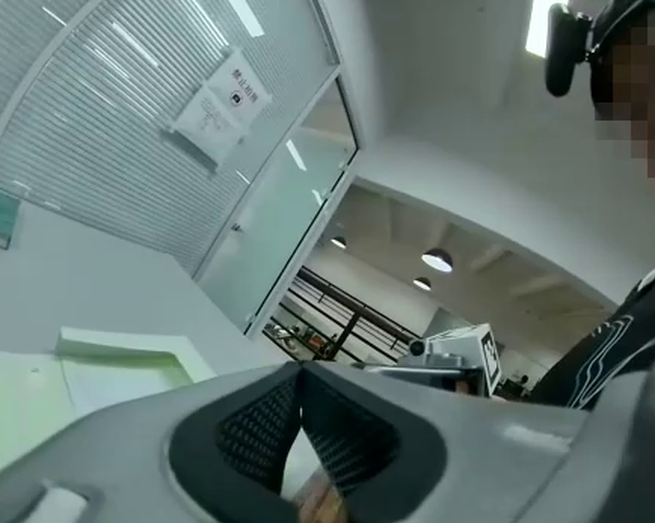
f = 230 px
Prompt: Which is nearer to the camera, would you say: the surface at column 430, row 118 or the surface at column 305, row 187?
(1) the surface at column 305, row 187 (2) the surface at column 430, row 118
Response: 1

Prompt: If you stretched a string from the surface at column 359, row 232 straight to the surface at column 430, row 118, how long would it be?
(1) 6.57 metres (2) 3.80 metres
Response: 2

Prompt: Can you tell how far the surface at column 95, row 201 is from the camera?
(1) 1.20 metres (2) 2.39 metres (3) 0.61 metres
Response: 3

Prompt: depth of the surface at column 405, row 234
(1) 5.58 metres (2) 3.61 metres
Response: 1

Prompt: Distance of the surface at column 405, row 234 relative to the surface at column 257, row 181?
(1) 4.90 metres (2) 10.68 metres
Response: 1

